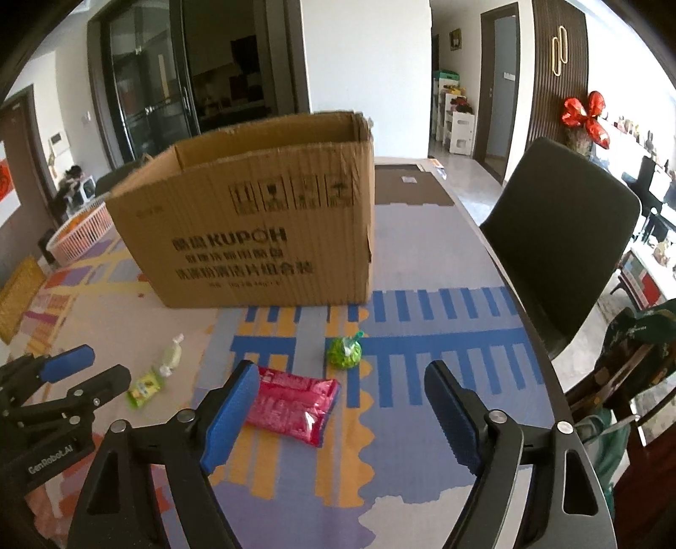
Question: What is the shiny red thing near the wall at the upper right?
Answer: A shiny red balloon or bow-like decoration

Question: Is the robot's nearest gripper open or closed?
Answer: The nearest gripper is open, with its two fingers spread apart.

Question: Please tell me whether the red packet at (295, 405) or the dark chair at (562, 248) is farther from the camera.
Answer: The dark chair, I'd say.

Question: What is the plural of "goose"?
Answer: Geese

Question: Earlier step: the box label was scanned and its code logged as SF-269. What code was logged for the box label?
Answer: The code logged for the box label was SF-269.

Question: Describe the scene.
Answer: A robot gripper reaches over a table with a colourful patterned cover, where a cardboard box and a few small wrapped items sit. A dark chair stands at the right side of the table. Behind it is a bright room with white walls, doorways and shelves.

Question: Does the lollipop at (345, 353) surpass 6 cm in width? Answer yes or no.
Answer: No.

